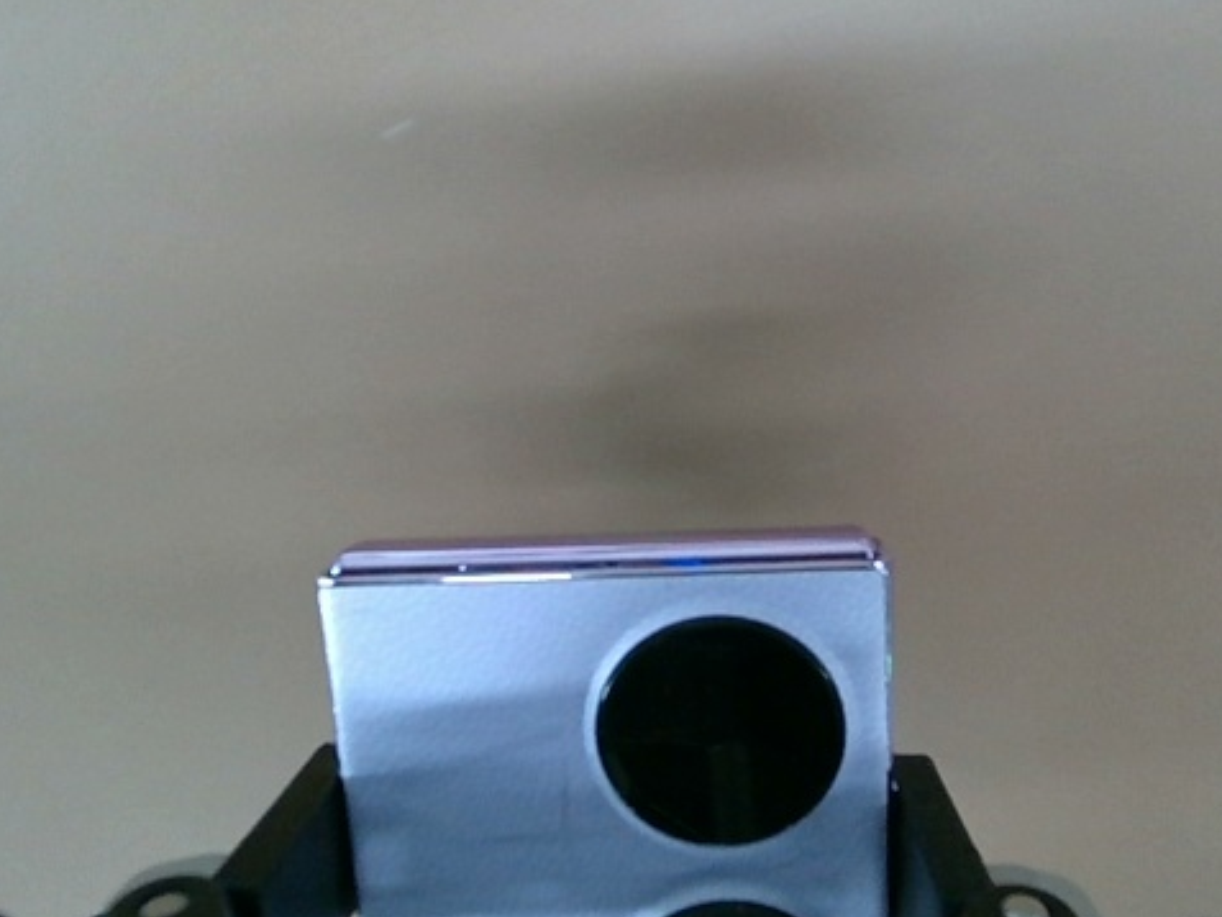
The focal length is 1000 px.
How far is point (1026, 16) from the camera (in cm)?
27.5
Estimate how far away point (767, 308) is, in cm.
31.6
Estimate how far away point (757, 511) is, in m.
0.346
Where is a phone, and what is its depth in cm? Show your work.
Position in the image: (616, 744)
Endpoints: (344, 783), (887, 768)
Size in pixels = √((887 - 344)² + (783 - 768)²) = 543 px
Physical size ≈ 7.2 cm
Depth = focal length × physical size / size in pixels = 1000 × 7.2 / 543 = 13.3 cm
